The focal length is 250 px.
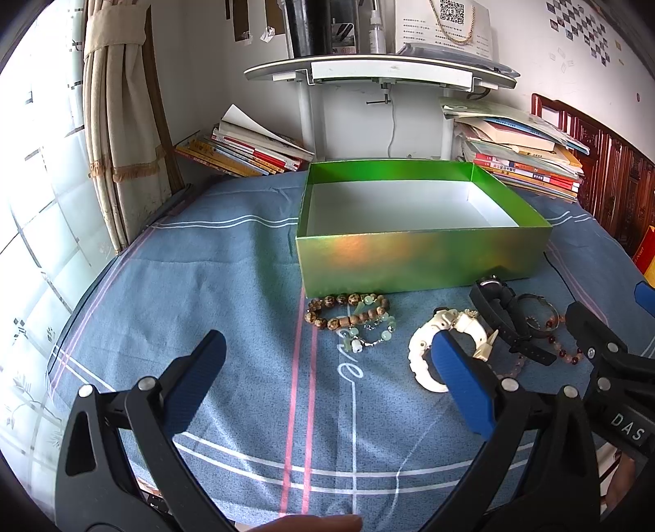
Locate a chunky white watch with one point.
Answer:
(426,348)

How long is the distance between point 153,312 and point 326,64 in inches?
15.61

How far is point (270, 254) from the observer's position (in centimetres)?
30.8

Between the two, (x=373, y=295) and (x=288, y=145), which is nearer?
(x=373, y=295)

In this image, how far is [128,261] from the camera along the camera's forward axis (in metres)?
0.326

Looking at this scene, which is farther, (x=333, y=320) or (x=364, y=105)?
(x=364, y=105)

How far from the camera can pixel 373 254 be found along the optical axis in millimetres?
209

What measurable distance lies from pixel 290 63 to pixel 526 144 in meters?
0.444

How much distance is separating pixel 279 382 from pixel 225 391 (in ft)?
0.153

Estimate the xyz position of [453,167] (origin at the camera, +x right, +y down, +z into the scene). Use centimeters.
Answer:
(20.4, -14.9, 34.9)

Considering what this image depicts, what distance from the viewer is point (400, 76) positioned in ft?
0.914

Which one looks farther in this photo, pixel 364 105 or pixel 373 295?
pixel 364 105

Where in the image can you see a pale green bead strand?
(371, 333)

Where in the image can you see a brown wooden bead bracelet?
(343, 310)

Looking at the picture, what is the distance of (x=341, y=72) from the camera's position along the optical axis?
11.13 inches

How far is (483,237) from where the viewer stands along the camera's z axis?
0.647ft

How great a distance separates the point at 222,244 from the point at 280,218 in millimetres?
97

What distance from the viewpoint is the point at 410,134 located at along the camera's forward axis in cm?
58.5

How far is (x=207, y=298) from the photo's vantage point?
258mm

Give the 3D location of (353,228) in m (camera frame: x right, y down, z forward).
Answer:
(0.035, -0.042, 0.335)
